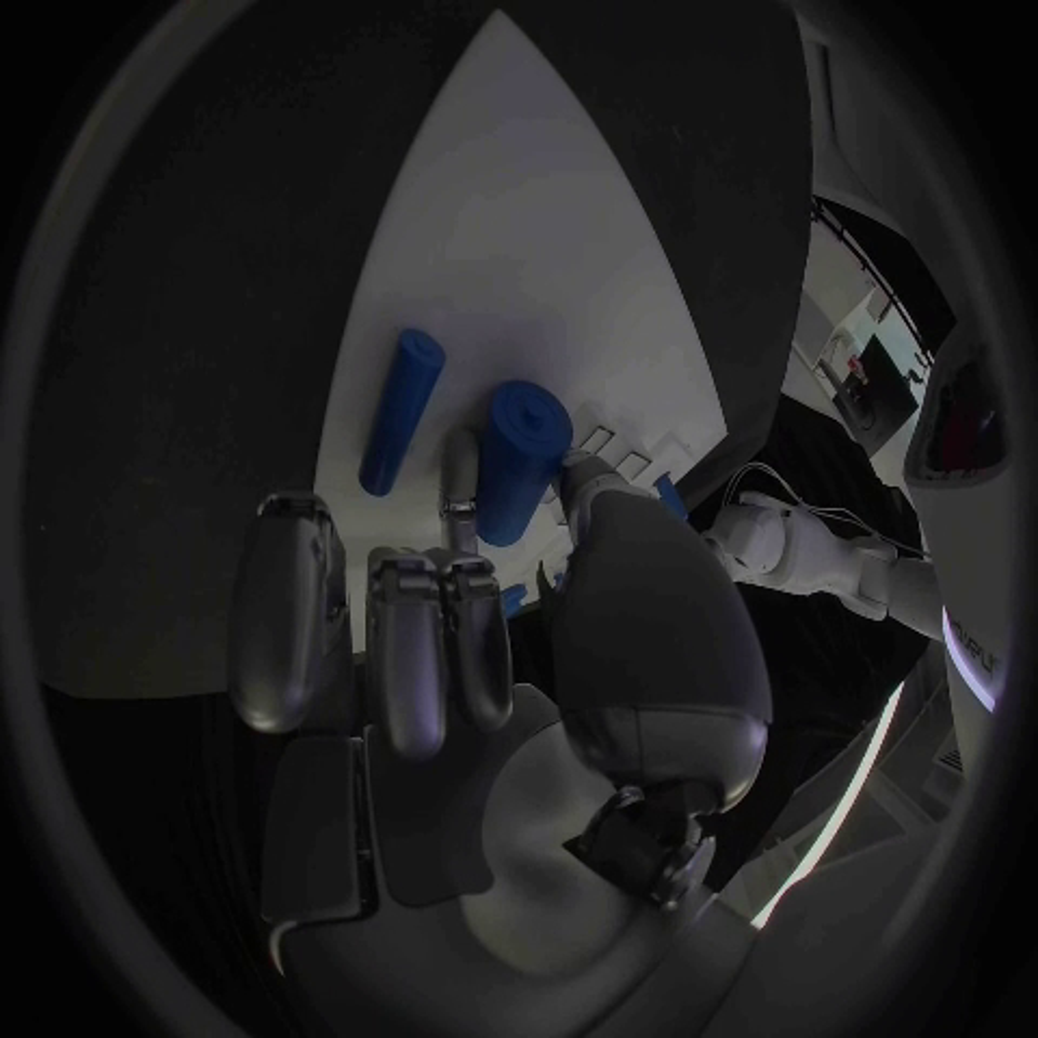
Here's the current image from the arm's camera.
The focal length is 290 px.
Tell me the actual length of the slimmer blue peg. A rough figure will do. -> Around 0.05 metres.
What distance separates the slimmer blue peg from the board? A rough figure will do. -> Around 0.06 metres.
